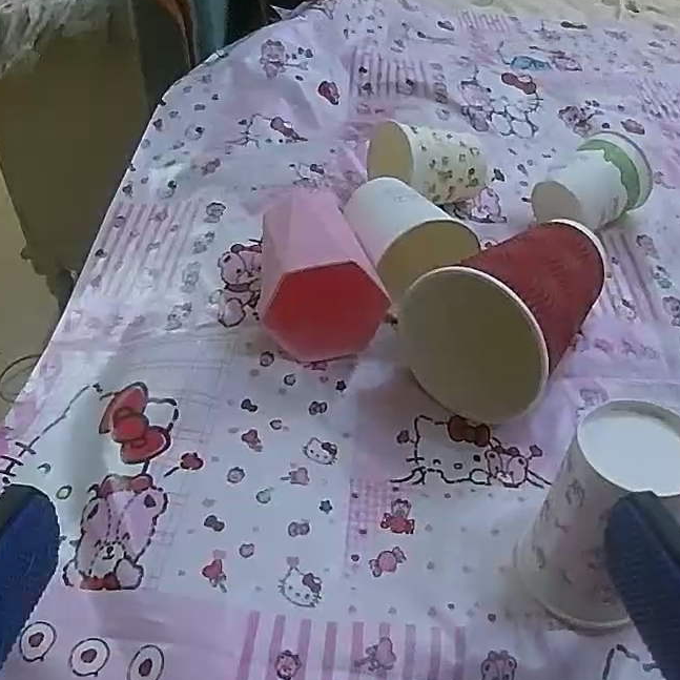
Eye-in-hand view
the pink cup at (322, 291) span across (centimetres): 6
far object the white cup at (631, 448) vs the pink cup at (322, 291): pink cup
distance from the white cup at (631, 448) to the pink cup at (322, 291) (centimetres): 18
